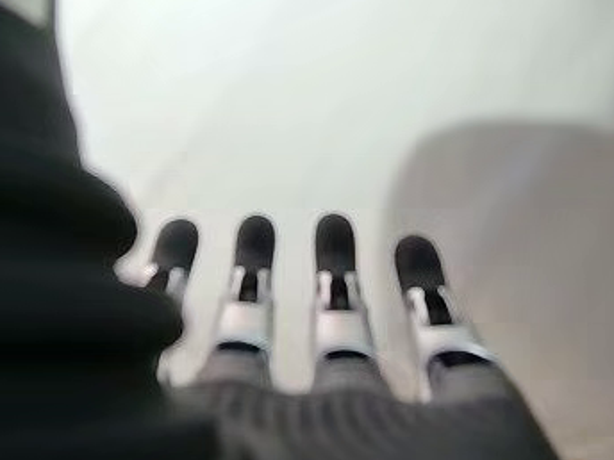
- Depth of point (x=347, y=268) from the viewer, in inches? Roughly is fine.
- 5 inches
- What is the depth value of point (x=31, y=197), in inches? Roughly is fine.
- 2 inches
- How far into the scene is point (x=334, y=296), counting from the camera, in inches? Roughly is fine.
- 5 inches
